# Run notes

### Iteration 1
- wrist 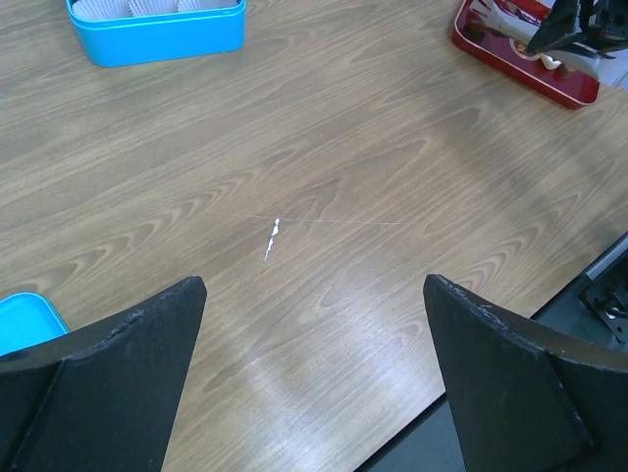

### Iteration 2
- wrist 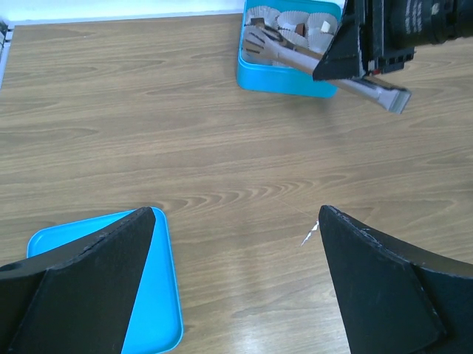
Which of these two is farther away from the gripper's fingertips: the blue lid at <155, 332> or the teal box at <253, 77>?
The teal box.
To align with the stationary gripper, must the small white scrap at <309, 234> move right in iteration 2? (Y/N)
N.
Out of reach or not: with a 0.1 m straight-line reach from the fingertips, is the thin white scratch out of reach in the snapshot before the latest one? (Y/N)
Y.
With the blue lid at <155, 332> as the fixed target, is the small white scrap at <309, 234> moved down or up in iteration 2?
Down.
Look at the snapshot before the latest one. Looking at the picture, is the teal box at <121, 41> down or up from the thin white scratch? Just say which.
Up.
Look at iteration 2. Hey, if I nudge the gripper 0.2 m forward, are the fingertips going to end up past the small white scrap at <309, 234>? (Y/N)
Y.
